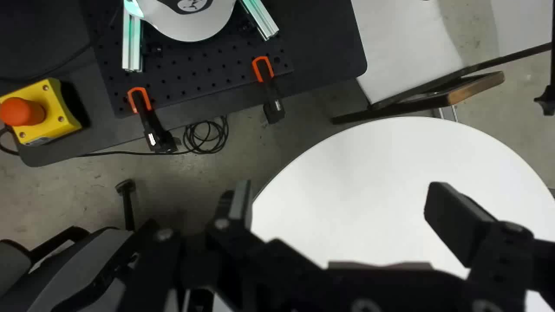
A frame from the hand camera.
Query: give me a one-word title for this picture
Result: workspace
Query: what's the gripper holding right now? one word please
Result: nothing
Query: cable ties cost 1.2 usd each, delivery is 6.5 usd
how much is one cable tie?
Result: 1.2 usd
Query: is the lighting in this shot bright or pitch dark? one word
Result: bright
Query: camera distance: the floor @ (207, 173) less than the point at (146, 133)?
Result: No.
